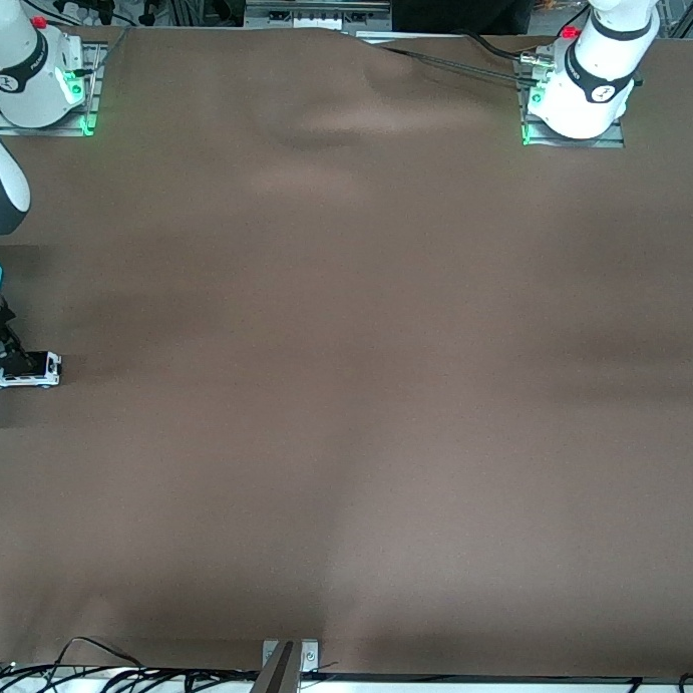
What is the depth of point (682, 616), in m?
0.98
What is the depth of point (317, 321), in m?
1.13
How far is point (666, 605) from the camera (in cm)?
98.2
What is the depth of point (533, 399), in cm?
108.3
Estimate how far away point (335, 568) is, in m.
1.00
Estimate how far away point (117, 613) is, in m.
0.97
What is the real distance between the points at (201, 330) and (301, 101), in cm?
49.8
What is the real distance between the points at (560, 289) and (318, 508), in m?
0.57
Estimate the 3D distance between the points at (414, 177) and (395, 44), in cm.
29.3
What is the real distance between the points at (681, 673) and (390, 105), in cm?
105.5
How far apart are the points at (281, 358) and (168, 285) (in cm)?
24.1
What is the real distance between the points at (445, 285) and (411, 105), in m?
0.37
